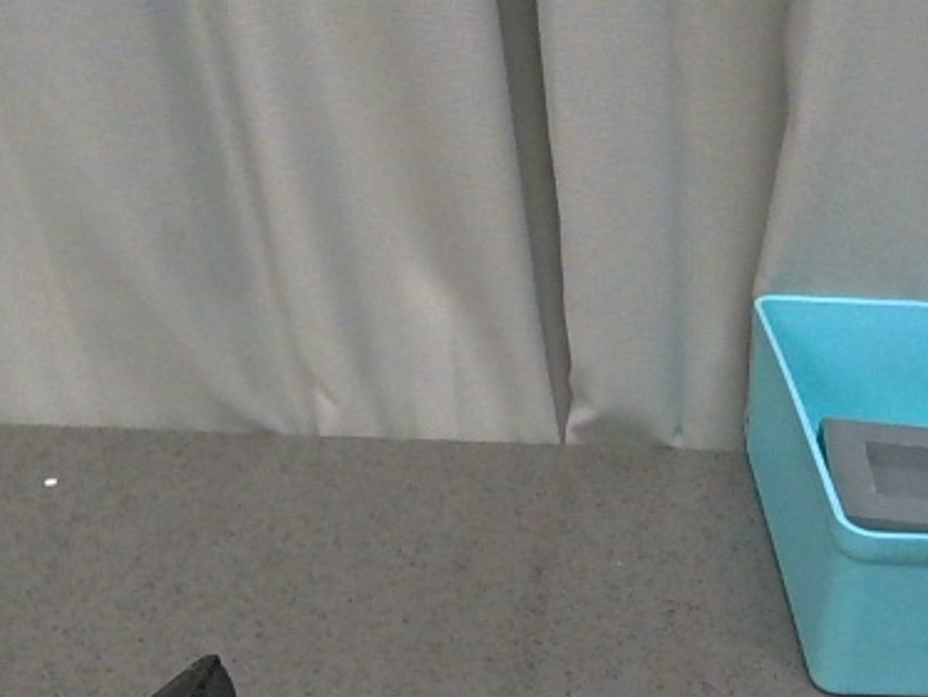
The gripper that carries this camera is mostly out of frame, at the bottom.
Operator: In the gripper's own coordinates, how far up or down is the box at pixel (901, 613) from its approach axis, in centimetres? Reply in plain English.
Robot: Go 19 cm down.
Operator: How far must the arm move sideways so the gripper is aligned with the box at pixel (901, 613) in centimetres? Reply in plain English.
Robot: Should be 15 cm right.
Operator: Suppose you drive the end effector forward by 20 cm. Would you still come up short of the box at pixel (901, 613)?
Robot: yep
